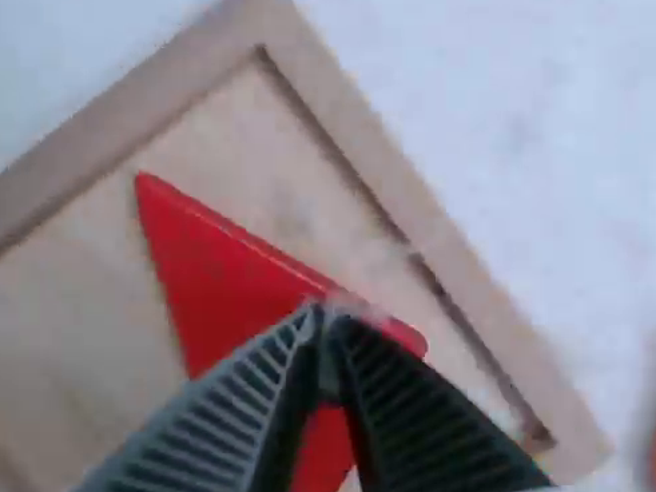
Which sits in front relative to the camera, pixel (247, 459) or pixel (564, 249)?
pixel (247, 459)
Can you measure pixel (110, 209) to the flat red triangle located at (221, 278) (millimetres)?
~26 mm
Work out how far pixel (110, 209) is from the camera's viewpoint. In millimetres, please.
~122 mm
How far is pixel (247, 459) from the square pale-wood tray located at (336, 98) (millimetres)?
~65 mm
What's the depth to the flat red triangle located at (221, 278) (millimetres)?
~125 mm
